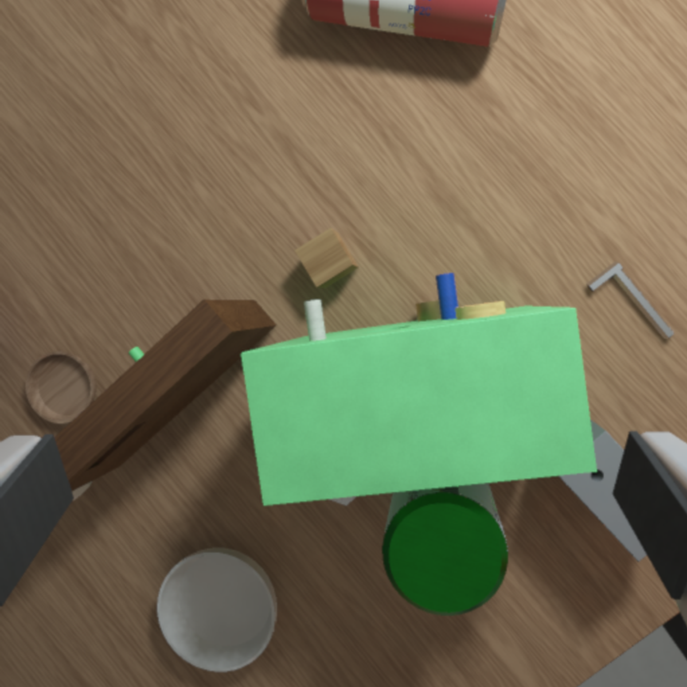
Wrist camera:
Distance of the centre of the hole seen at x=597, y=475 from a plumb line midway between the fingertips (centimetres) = 13.6 cm
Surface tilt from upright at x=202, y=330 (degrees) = 90 degrees
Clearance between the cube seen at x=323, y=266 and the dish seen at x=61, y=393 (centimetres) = 19.1 cm
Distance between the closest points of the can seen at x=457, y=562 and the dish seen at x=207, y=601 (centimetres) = 11.5 cm
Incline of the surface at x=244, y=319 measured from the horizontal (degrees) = 90 degrees
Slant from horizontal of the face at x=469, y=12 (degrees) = 47 degrees
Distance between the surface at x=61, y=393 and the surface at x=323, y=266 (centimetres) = 24.0 cm
